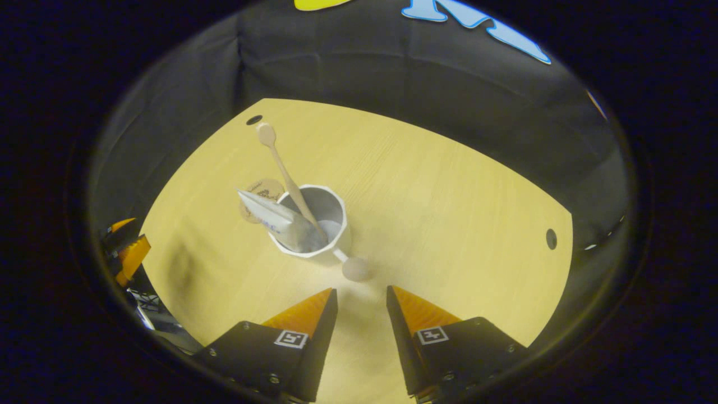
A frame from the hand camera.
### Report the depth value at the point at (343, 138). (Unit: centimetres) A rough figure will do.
39 centimetres

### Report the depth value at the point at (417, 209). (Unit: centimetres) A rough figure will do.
29 centimetres

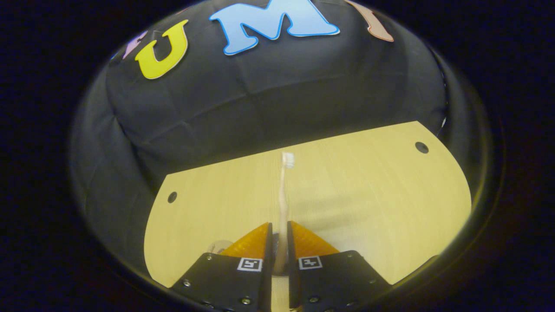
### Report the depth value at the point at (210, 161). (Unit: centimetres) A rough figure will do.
63 centimetres

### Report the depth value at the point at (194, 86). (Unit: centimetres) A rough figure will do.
35 centimetres

